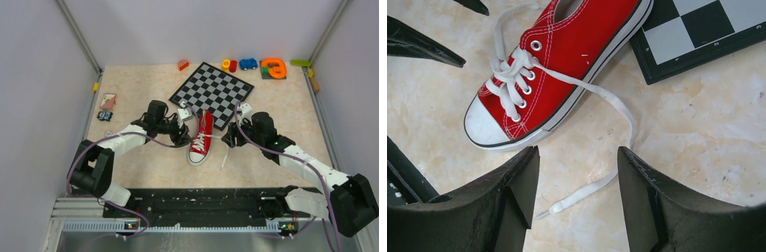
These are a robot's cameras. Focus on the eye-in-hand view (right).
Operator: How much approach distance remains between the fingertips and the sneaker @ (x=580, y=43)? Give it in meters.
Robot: 0.107m
